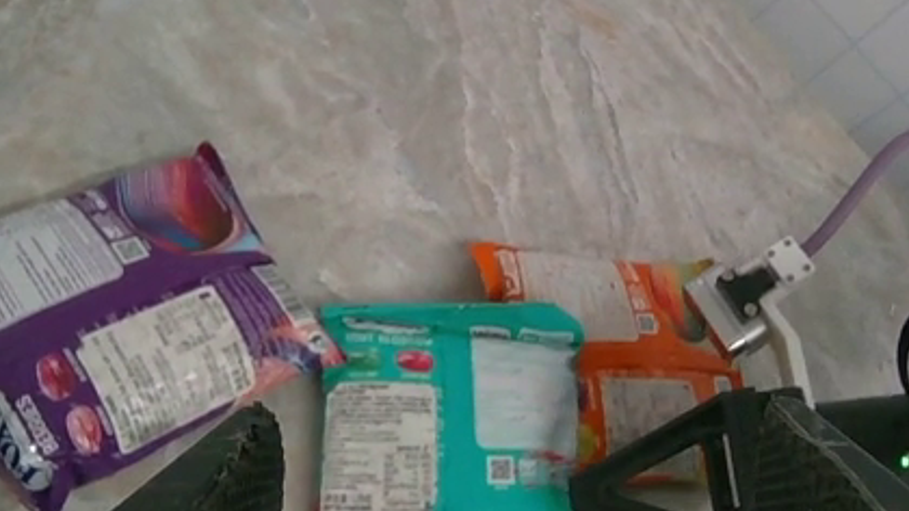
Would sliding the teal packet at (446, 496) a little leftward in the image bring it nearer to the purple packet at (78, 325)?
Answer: yes
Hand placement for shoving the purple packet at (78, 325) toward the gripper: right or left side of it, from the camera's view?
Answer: left
